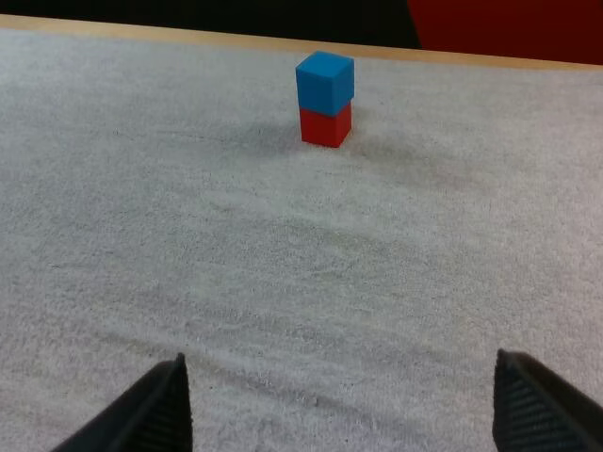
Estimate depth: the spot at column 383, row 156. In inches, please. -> 21.5in from the camera.
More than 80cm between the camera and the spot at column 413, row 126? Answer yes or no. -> No
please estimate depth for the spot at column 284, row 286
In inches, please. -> Roughly 17.2in.
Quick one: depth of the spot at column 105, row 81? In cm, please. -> It's roughly 69.7cm from the lens.
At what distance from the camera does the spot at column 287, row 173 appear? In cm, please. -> Roughly 53.9cm from the viewpoint.
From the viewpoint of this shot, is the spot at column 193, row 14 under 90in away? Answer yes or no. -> Yes
